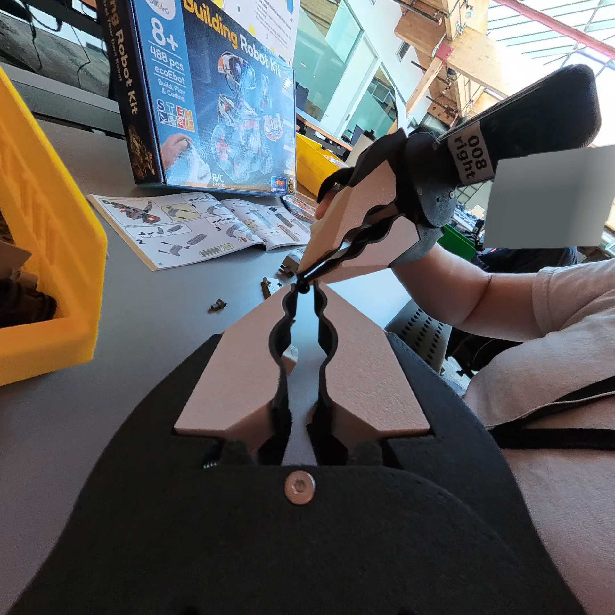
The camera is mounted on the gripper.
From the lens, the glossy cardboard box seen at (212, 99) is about 13.9 in away.
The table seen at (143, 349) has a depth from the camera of 7.7 in.
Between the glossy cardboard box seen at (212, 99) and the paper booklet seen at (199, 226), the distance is 7.2 in.
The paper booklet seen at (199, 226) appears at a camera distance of 13.2 in.
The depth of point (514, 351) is 12.1 in.
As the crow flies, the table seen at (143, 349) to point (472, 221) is 181.2 in.
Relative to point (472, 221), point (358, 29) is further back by 47.3 in.
